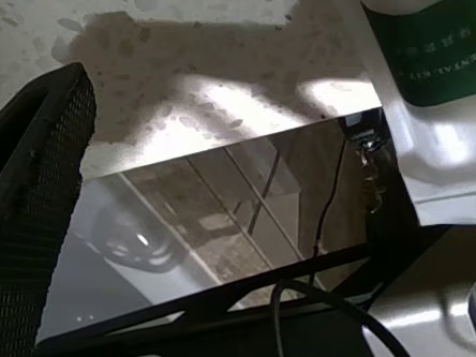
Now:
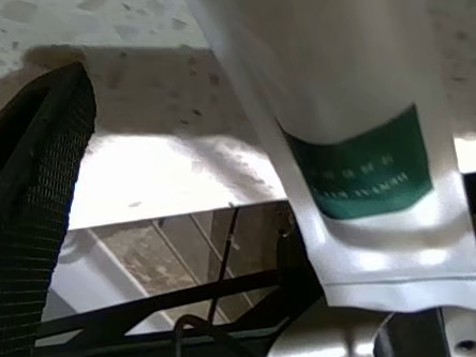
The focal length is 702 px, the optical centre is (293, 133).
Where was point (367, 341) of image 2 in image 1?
[461, 302]
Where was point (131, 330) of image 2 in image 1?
[232, 307]
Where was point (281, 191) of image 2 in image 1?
[368, 99]
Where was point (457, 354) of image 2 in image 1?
out of view
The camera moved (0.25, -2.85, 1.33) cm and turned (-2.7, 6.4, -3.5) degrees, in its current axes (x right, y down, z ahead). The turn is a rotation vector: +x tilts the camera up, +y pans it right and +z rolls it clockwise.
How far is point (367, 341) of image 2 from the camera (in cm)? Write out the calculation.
Same point in image 1: (461, 302)
Lens distortion: small
Corrected for the turn = (461, 302) rotated by (2.7, -6.4, 3.5) degrees = (369, 272)
Disparity in y = 272 - 341 = -69 px
Pixels from centre = 272 - 133 = 139 px
Depth = (focal length × move down - pixels from centre × move ahead) / disparity = (702 × (-2.85) - 139 × 1.33) / (-69) = (-2000.7 - 184.87) / (-69) = -2185.57 / (-69) = 31.7 cm
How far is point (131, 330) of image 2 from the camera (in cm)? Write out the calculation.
Same point in image 1: (232, 307)
Lens distortion: small
Corrected for the turn = (232, 307) rotated by (2.7, -6.4, 3.5) degrees = (143, 268)
Disparity in y = 268 - 330 = -62 px
Pixels from centre = 268 - 133 = 135 px
Depth = (focal length × move down - pixels from centre × move ahead) / disparity = (702 × (-2.85) - 135 × 1.33) / (-62) = (-2000.7 - 179.55) / (-62) = -2180.25 / (-62) = 35.2 cm
